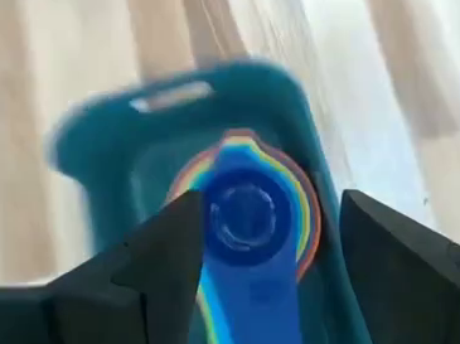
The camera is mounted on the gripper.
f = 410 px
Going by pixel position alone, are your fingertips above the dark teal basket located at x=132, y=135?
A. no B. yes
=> A
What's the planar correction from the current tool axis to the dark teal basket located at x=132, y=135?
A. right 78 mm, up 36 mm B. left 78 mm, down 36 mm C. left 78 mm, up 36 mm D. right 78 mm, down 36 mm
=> B
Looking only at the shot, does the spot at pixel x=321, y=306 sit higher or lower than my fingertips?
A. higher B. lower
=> B
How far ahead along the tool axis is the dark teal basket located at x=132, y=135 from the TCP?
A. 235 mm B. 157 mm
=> B
